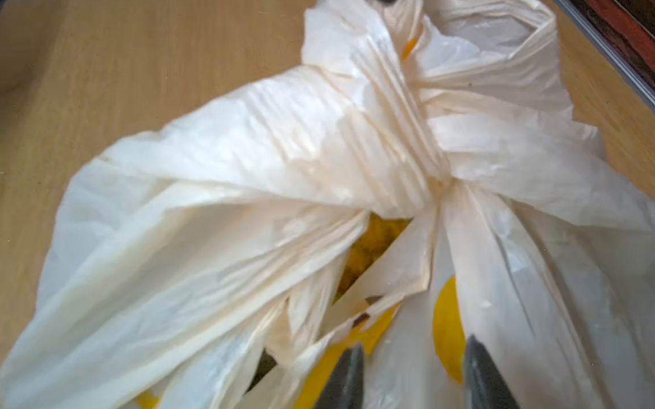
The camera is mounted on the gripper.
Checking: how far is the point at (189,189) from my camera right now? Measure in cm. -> 10.8cm
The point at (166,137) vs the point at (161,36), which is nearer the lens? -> The point at (166,137)
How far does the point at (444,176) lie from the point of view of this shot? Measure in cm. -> 11.0cm
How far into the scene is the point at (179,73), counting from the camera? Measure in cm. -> 42.8cm
